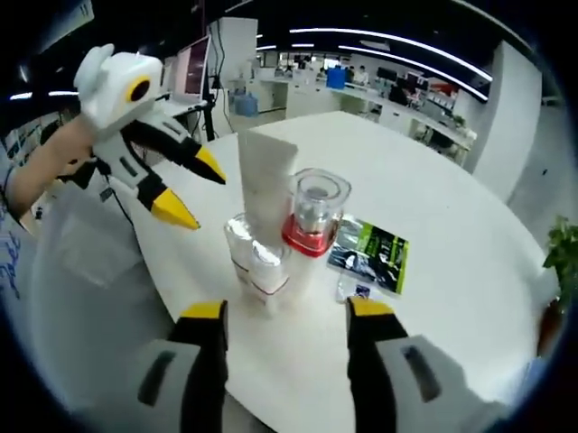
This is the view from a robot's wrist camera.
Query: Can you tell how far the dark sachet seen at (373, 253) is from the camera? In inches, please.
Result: The depth is 10.9 inches.
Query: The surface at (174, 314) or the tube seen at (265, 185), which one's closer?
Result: The tube seen at (265, 185) is nearer.
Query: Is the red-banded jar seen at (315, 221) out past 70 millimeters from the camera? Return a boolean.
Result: True
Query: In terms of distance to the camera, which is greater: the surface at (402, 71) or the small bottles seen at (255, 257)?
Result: the surface at (402, 71)
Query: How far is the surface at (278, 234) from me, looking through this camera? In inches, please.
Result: About 5.8 inches from the camera.
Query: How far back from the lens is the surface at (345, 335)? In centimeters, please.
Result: It's 19.0 centimeters away.
